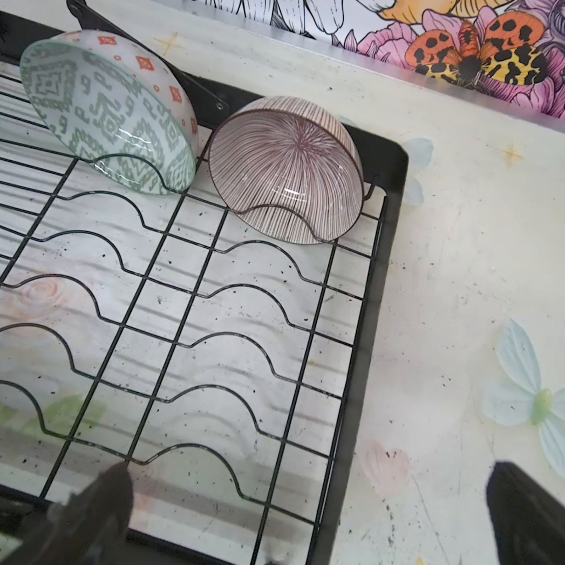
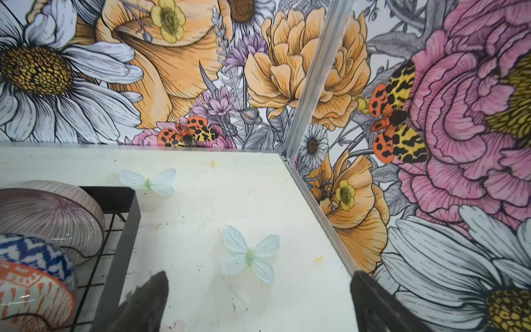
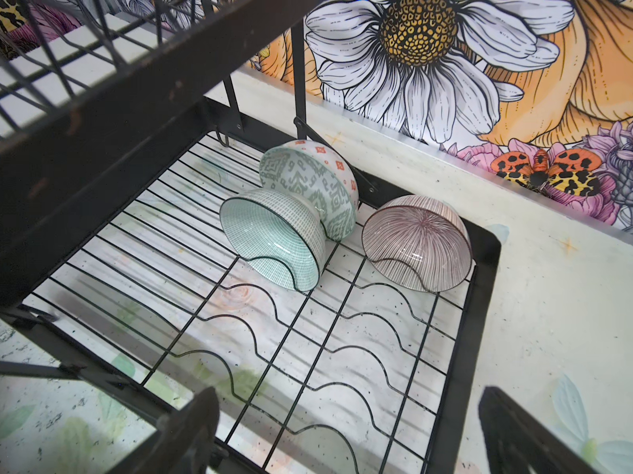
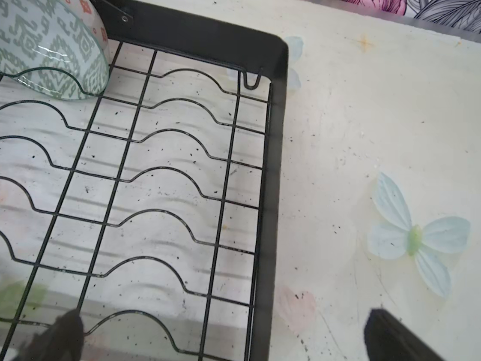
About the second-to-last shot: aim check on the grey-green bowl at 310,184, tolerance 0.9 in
nope
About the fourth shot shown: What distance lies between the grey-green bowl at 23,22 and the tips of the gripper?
11.7 in
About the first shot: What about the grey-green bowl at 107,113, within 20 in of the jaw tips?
yep
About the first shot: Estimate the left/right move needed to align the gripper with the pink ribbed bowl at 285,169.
left 0.7 in
